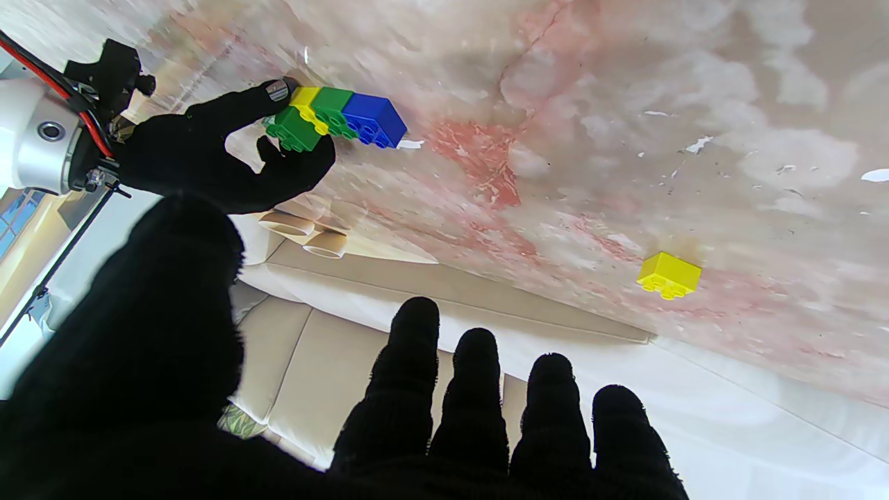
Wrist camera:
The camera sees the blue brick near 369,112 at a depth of 0.256 metres.
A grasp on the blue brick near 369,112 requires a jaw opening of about 0.031 metres.
